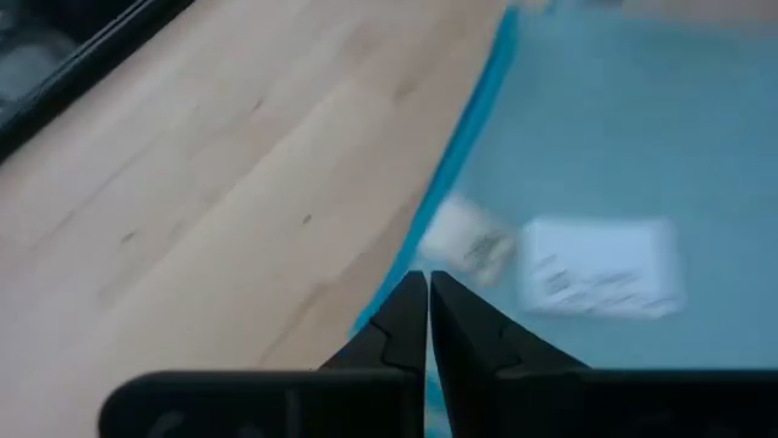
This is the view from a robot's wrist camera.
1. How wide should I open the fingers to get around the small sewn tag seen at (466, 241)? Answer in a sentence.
Measured across, the small sewn tag seen at (466, 241) comes to 3.8 centimeters.
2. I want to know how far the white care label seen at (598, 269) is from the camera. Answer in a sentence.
From the viewpoint of this photo, the white care label seen at (598, 269) is 15.3 centimeters away.
